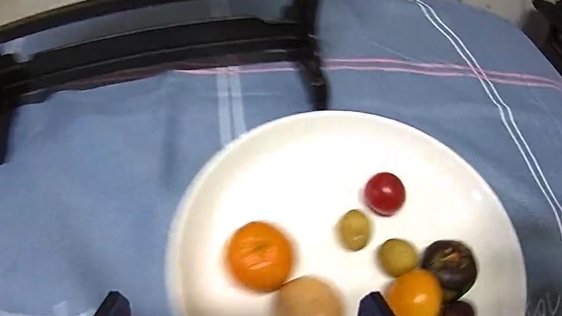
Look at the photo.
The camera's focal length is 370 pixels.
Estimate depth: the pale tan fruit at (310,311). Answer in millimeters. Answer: About 202 mm.
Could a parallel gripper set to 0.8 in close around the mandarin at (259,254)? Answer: nope
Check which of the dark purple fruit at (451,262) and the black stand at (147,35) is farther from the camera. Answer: The black stand, I'd say.
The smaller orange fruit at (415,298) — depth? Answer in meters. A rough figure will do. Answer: 0.20 m, roughly.
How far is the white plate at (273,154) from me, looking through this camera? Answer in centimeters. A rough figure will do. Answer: The white plate at (273,154) sits about 29 cm away.
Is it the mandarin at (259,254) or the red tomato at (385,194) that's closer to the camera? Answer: Should be the mandarin.
